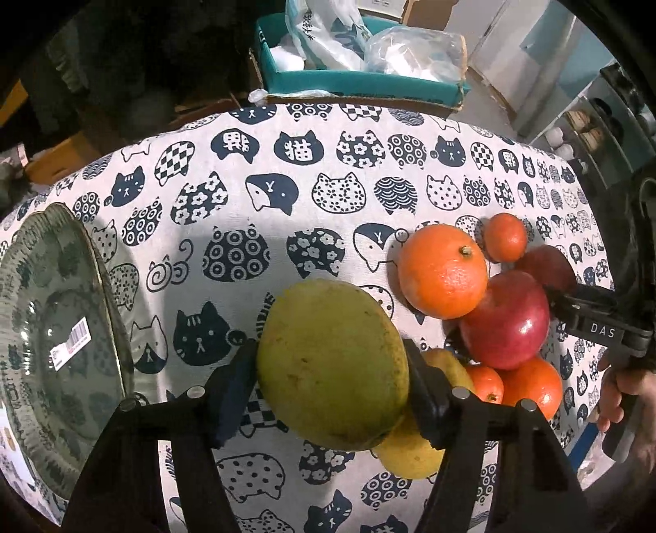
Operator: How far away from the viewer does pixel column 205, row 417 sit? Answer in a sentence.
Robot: The z-distance from the camera to pixel column 205, row 417 is 63 millimeters.
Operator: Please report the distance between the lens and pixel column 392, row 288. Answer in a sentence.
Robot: The z-distance from the camera to pixel column 392, row 288 is 171 millimeters.
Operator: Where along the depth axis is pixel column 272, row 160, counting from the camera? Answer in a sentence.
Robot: The distance from the camera to pixel column 272, row 160 is 168 millimeters.
